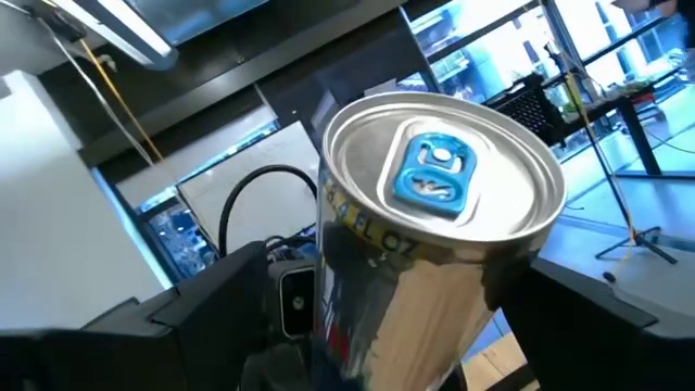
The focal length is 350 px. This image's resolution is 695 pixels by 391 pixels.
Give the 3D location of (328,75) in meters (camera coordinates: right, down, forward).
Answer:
(-0.240, -1.106, 3.256)

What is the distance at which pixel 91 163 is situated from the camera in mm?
3085

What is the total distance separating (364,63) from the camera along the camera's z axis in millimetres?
3284

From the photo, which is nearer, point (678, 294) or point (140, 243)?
point (678, 294)

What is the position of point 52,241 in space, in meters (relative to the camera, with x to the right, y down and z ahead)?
(-2.410, 0.373, 2.781)

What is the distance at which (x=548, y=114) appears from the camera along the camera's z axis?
211.0 cm

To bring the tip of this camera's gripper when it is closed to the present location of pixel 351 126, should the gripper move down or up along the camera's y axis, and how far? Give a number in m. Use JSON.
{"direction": "up", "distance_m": 0.035}

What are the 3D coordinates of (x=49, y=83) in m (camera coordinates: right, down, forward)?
(-2.615, -0.958, 2.986)

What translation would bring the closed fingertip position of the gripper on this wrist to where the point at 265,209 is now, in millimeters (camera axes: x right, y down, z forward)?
(-790, 105, 2984)

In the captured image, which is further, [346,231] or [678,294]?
[678,294]

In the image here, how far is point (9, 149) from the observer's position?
2.740 metres

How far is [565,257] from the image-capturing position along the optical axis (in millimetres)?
2297

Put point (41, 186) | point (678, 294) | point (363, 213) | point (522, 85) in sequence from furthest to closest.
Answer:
point (41, 186) > point (522, 85) > point (678, 294) > point (363, 213)

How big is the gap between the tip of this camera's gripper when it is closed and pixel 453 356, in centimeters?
3.3

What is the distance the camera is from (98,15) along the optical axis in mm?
1516

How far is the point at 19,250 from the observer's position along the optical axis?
2.634 metres

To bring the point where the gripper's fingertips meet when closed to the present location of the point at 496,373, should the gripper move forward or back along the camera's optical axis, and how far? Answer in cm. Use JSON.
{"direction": "forward", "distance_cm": 52.5}

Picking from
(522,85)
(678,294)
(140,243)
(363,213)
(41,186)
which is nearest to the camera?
(363,213)

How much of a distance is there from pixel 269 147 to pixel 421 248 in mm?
3131

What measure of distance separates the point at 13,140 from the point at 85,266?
113.6cm

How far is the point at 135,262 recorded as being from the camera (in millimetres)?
3130

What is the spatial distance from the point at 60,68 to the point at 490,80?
12.693 feet

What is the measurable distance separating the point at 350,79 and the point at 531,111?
1.719 meters

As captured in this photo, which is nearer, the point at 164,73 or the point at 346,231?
the point at 346,231

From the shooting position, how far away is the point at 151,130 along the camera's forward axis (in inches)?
121.41

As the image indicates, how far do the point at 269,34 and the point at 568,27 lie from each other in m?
2.813

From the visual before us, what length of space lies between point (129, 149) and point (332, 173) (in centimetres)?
371.8
